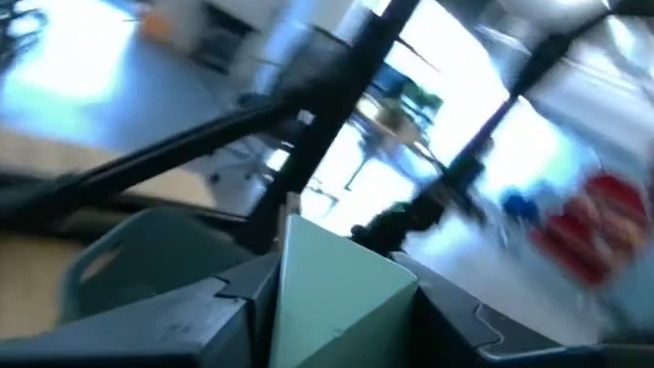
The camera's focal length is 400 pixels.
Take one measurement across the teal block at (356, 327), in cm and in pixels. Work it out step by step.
True size ≈ 2.9 cm
Edge pixels: (274, 317), (406, 334)
Size in pixels = √((406 − 274)² + (334 − 317)²) = 133 px
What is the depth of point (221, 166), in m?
2.710
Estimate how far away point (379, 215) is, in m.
0.622
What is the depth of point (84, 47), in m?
3.055
